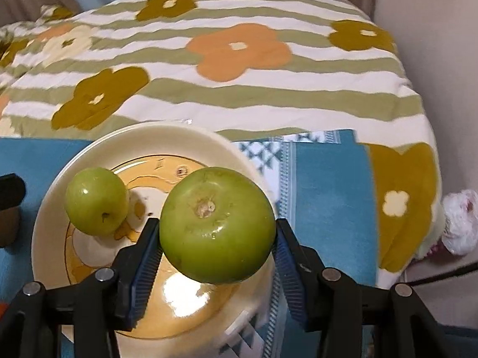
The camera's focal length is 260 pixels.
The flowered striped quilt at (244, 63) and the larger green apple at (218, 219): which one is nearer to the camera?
the larger green apple
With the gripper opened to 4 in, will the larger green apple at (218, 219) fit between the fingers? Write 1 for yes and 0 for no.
1
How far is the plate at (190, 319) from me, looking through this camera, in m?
0.157 m
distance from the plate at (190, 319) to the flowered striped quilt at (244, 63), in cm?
59.1 cm
